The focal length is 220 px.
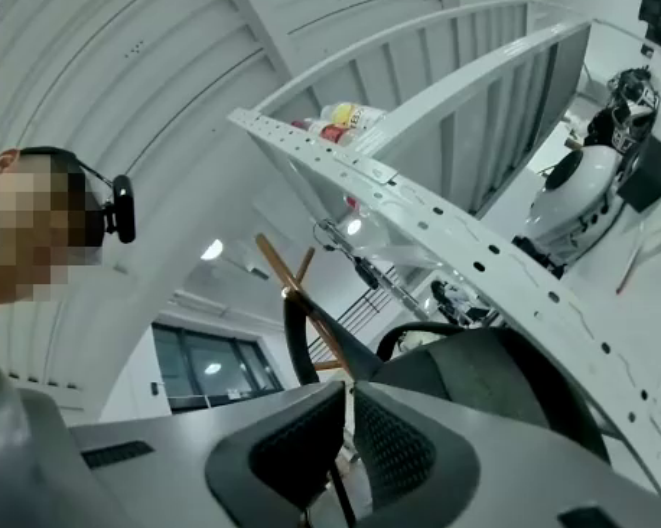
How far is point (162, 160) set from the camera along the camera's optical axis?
1.202 m

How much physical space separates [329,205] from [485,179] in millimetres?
625

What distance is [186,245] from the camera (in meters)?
1.476

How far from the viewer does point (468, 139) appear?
16.76 inches

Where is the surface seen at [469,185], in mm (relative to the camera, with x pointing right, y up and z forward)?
(449, 261, 608)

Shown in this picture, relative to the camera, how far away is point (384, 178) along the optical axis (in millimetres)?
231

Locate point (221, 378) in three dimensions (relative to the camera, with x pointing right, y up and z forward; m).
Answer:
(-2.406, -2.469, 4.193)

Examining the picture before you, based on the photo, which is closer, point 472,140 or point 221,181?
point 472,140

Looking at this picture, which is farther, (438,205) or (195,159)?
(195,159)

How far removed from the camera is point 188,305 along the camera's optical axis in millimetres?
4438

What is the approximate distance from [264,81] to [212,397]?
187.43 inches

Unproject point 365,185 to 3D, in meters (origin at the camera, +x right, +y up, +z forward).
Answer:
(0.039, 0.090, 0.238)

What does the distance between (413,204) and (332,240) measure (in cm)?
77.2

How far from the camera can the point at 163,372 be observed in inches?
123.76

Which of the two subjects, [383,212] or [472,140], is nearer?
[383,212]

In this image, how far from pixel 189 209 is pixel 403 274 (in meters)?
1.567

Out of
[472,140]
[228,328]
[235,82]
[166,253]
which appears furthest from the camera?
[228,328]

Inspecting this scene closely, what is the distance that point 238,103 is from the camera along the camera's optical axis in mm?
1263

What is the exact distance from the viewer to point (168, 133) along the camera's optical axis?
1.124 meters

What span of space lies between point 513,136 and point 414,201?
79.7 centimetres

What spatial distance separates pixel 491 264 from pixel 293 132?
1.229ft

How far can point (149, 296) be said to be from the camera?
145.3cm

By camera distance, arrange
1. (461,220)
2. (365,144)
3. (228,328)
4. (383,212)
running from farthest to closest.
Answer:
(228,328), (365,144), (383,212), (461,220)
